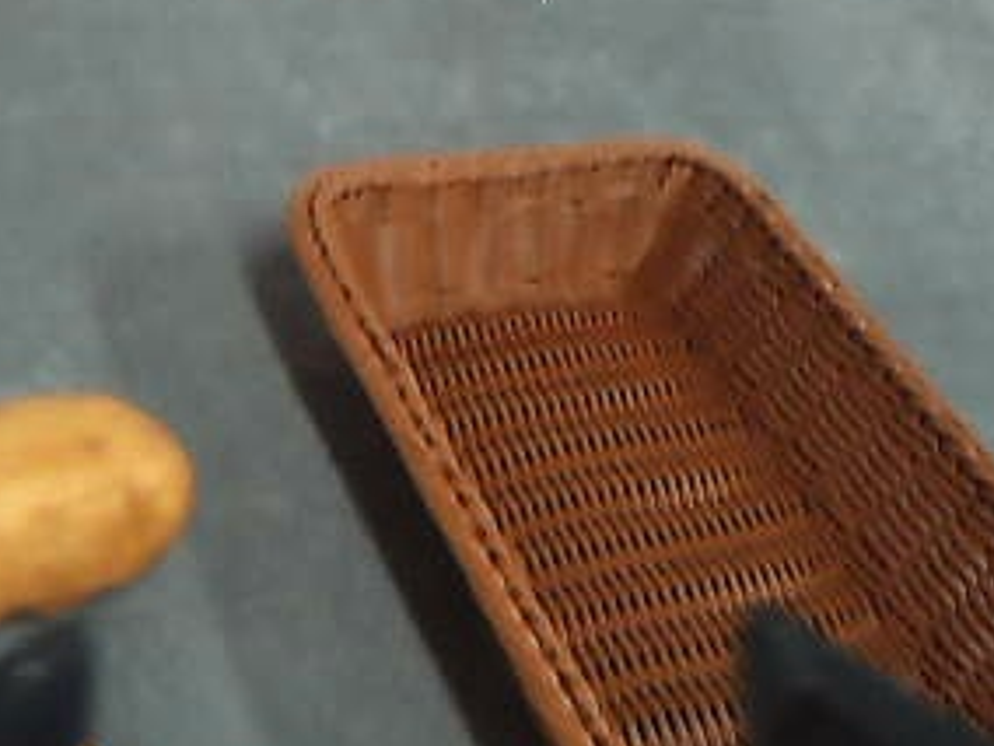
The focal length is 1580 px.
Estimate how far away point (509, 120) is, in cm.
72.1
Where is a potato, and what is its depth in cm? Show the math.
Location: (22, 506)
Edge pixels: (3, 403), (48, 612)
Apparent size = sqrt((48 - 3)^2 + (612 - 403)^2) = 214 px
True size: about 6.0 cm
Depth = focal length * true size / apparent size = 1580 * 6.0 / 214 = 44.3 cm
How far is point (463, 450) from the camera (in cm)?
55.2
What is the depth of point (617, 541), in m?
0.534
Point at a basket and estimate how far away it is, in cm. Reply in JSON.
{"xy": [659, 429], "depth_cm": 57.9}
